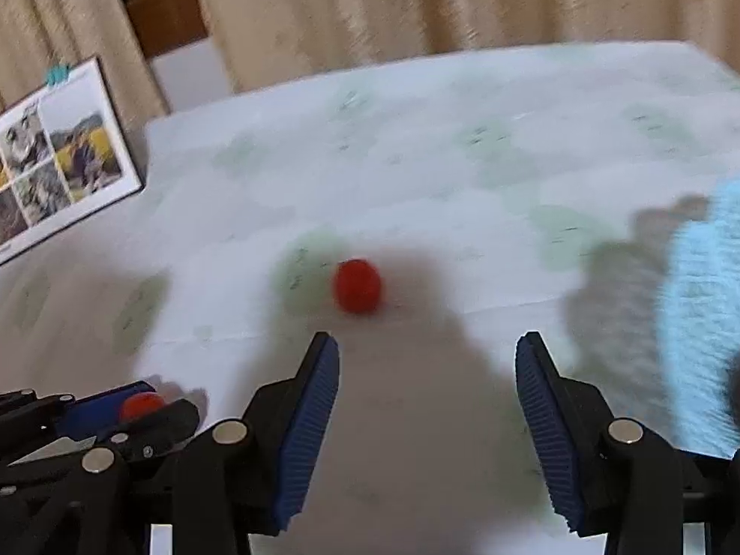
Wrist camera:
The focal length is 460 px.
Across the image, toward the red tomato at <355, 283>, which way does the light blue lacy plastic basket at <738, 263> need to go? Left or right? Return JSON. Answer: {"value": "left"}
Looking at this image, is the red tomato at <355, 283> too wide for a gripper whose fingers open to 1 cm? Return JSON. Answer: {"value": true}
